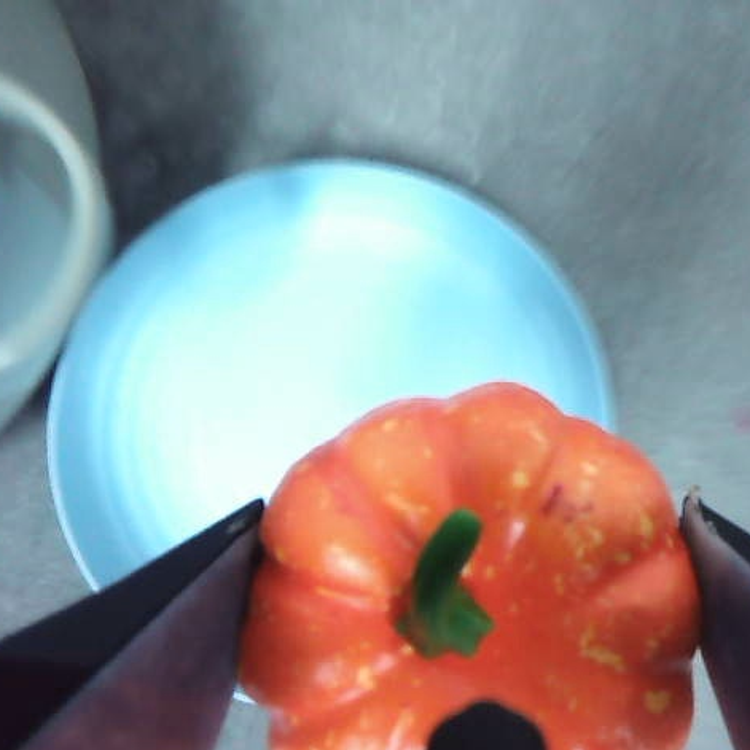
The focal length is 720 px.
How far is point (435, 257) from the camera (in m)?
0.286
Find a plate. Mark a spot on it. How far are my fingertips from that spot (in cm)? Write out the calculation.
Where the fingertips would meet: at (473, 518), depth ≈ 13.4 cm
Plate: at (311, 293), depth ≈ 28.3 cm
Forward = object depth − fingertip depth = 28.3 − 13.4 = 14.9 cm
Right of the fingertips ≈ -6.4 cm
Down from the fingertips ≈ -6.0 cm
Straight-line distance = √(forward² + right² + down²) = √(14.9² + (-6.4)² + (-6.0)²) = 17.3 cm
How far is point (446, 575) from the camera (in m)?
0.094
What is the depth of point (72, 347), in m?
0.248
